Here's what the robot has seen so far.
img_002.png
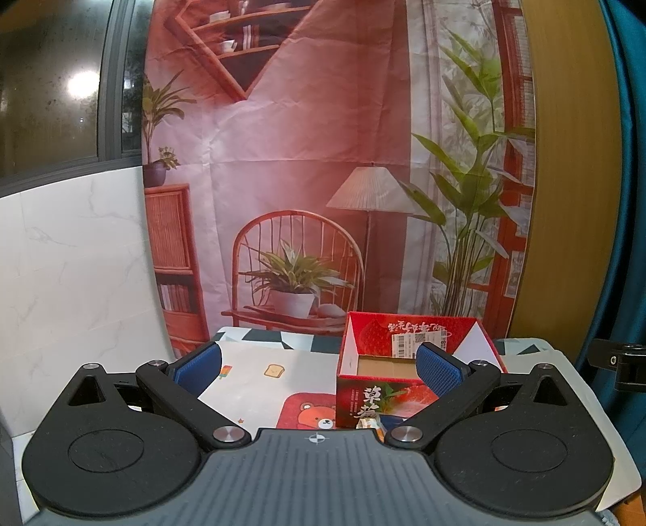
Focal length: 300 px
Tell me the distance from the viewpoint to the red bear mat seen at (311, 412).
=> The camera is 546 millimetres from the red bear mat seen at (311, 412).
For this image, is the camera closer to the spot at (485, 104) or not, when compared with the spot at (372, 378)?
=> Nope.
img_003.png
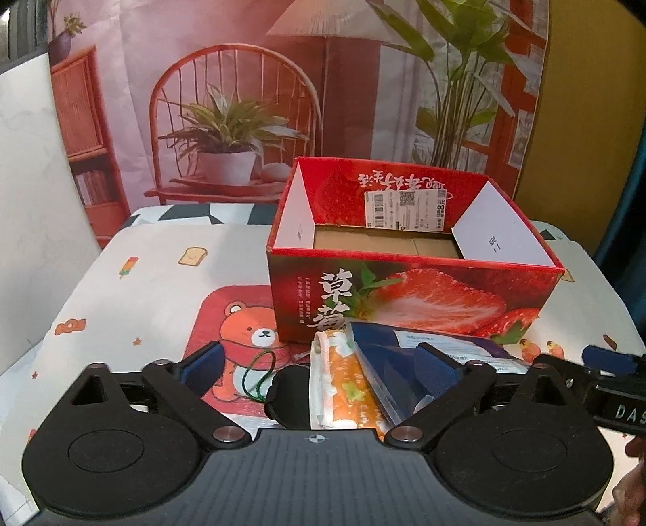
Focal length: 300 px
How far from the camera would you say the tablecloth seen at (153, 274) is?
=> I'd say 411 millimetres.
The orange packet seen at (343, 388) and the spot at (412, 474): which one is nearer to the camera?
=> The spot at (412, 474) is in front.
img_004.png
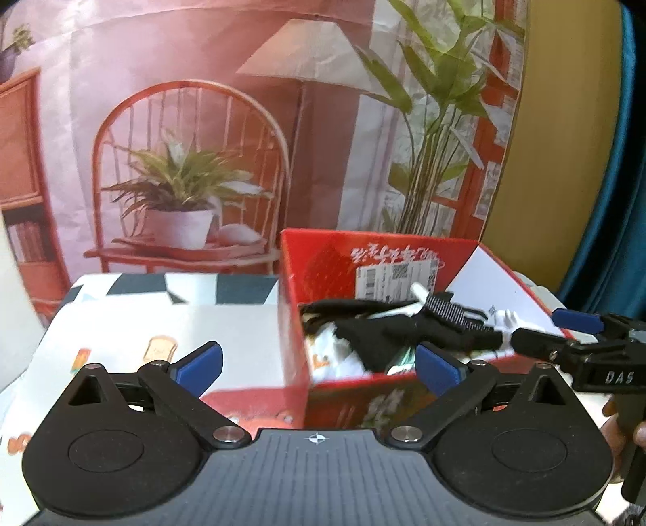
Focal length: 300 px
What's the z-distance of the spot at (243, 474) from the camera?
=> 47 millimetres.
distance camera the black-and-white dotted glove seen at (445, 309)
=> It's roughly 302 millimetres from the lens.
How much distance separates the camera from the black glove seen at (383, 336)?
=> About 288 millimetres.
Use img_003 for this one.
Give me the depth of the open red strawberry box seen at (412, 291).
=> 267 millimetres.
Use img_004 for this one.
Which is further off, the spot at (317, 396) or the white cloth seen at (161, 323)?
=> The white cloth seen at (161, 323) is further away.
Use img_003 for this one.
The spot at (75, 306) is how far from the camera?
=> The depth is 354 millimetres.
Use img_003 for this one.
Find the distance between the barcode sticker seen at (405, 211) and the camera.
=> Depth: 453 millimetres.
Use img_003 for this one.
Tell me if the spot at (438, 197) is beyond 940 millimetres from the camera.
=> Nope.
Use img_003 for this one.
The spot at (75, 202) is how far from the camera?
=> That's 793 millimetres.
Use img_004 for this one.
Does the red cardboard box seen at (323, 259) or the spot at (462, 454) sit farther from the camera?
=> The red cardboard box seen at (323, 259), I'd say.
